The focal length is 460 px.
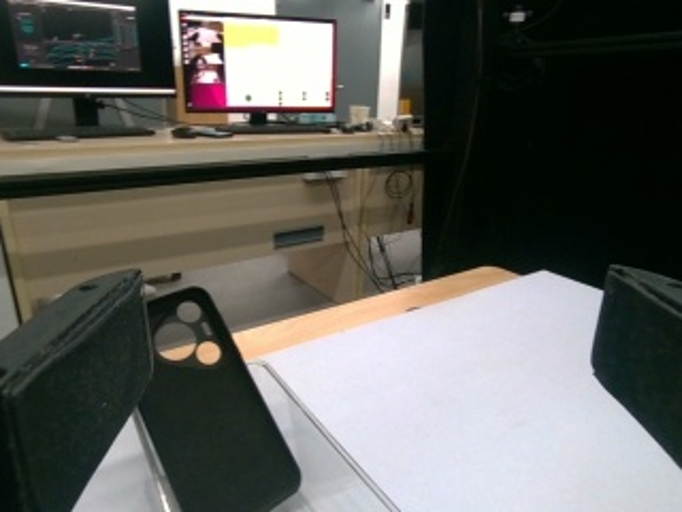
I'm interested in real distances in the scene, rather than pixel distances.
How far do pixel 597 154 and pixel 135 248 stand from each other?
4.604ft

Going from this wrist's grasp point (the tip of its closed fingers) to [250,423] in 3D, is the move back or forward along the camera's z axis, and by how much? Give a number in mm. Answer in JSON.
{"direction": "forward", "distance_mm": 208}

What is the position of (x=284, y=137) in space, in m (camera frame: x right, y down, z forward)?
(-0.197, -0.409, 1.592)

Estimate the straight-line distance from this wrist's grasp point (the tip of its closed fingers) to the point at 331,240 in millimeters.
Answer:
1720

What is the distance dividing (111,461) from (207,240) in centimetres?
125.2

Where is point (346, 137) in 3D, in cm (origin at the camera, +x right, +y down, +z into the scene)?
(1.7, -43.8, 171.2)

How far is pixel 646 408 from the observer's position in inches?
3.18

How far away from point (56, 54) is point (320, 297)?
1.382 meters

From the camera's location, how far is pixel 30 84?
1451 millimetres

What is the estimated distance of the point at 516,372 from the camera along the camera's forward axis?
482 millimetres

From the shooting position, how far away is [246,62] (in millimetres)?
1771

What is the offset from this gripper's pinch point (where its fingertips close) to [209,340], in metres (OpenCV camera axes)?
(-0.104, 0.056, 0.228)

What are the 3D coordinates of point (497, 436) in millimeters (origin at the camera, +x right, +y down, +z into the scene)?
(131, 151, 390)

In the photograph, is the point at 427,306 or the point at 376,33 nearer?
the point at 427,306

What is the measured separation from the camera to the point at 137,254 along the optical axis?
1.424m

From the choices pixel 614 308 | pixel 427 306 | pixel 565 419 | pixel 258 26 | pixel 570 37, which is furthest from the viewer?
pixel 258 26

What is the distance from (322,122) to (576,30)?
1019 millimetres

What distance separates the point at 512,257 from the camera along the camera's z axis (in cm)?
166.1

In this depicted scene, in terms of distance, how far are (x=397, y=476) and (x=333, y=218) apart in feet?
4.903

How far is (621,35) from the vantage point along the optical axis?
48.72 inches

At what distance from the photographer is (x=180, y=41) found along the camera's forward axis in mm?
1662

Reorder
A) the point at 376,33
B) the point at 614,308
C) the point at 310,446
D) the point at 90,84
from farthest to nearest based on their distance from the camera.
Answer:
1. the point at 376,33
2. the point at 90,84
3. the point at 310,446
4. the point at 614,308

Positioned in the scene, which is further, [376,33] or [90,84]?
[376,33]

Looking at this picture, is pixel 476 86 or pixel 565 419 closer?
pixel 565 419

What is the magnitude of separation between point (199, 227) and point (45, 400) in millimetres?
1524

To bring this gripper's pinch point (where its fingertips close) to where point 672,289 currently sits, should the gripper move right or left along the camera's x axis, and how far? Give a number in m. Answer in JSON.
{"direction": "right", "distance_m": 0.051}

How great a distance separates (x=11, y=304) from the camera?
4.022ft
